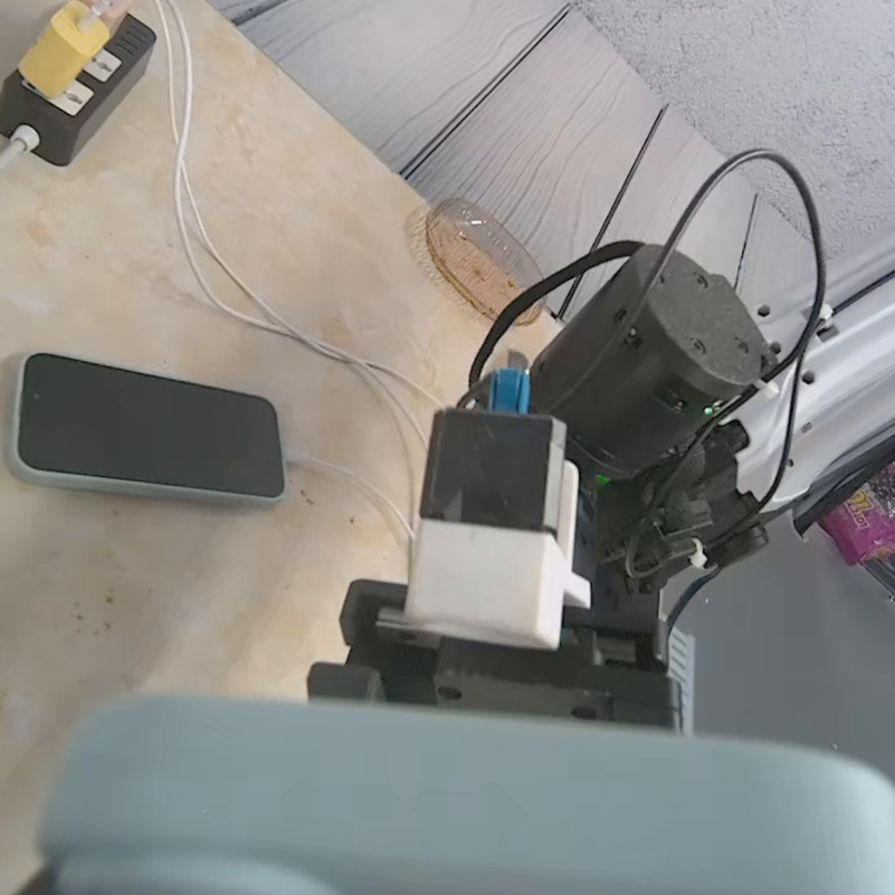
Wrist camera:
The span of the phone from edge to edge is 67 millimetres.
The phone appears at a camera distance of 398 millimetres.
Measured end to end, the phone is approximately 145 millimetres.
